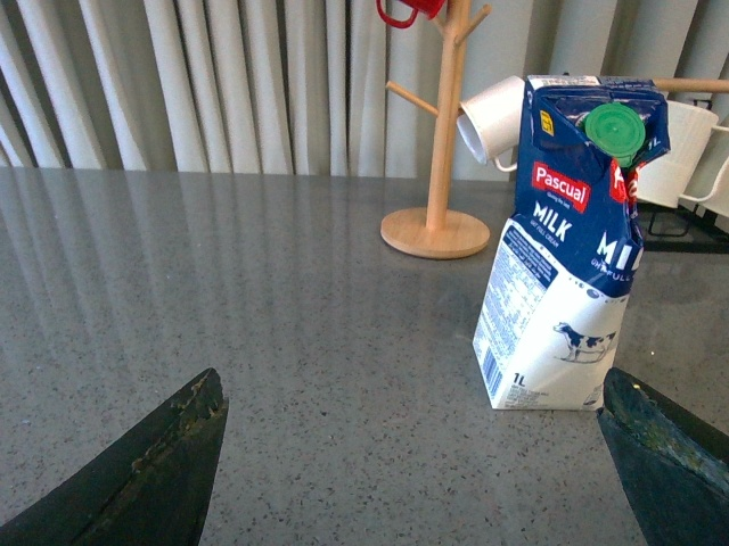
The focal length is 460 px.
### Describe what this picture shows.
A blue and white carton stands on a speckled grey surface in front of a wooden stand holding mugs, with a pale pleated curtain behind.

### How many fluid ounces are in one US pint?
16 fluid ounces

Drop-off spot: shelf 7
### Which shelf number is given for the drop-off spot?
Shelf 7

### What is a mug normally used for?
Drinking hot drinks

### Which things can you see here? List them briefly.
There is a milk carton, a wooden stand with mugs, a dark rack, a grey table and a pale curtain.

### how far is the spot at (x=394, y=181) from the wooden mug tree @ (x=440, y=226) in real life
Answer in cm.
Approx. 24.1 cm

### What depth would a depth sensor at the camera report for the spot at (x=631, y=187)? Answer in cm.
Approx. 21.1 cm

